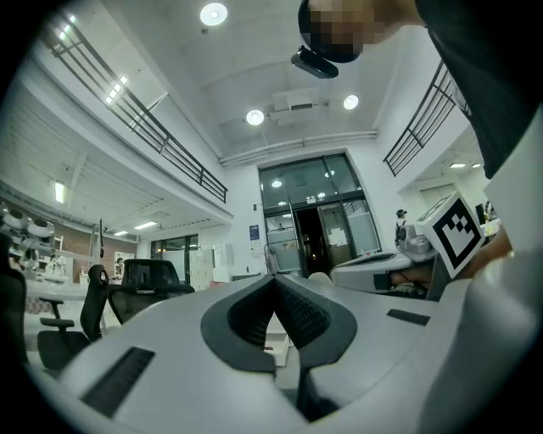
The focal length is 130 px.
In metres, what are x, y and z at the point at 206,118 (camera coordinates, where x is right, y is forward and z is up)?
(-2.365, 3.610, 3.381)

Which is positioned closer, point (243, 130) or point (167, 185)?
point (167, 185)

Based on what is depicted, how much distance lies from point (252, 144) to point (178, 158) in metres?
3.576

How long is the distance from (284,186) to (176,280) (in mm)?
4691

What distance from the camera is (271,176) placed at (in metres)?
5.200

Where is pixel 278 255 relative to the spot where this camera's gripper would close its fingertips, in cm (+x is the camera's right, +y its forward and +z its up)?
(15.6, 394.1, -130.9)

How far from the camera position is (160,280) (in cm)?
53.4

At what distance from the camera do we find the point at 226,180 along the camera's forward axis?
5.084 m

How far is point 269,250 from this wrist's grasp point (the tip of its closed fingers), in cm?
391.2

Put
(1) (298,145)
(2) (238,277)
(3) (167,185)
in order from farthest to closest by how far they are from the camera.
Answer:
(1) (298,145)
(2) (238,277)
(3) (167,185)

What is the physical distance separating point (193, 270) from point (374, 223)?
643.0 cm

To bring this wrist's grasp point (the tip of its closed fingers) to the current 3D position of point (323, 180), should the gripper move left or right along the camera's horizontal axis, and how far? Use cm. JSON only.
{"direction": "right", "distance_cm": 196.7}

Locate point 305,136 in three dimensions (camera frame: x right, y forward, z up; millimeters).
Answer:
(1400, 5164, 3449)

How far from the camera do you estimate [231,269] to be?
3779 millimetres

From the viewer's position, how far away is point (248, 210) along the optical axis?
4507 mm

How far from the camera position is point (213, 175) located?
427.3 cm

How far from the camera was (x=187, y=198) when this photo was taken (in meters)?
2.496

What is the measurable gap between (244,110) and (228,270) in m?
5.703

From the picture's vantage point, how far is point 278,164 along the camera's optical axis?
5.277 m

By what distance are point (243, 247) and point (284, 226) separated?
1.558 meters

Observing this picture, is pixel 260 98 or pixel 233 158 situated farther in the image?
pixel 233 158

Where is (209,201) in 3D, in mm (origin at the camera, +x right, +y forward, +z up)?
(-1721, 3256, 338)

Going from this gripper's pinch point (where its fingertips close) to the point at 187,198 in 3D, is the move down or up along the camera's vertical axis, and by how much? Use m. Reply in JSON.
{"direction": "up", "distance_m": 0.380}

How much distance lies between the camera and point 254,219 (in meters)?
4.358

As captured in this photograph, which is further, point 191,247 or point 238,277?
point 191,247

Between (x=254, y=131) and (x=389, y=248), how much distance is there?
6835 mm

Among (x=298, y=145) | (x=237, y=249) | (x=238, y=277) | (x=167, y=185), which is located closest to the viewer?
(x=167, y=185)
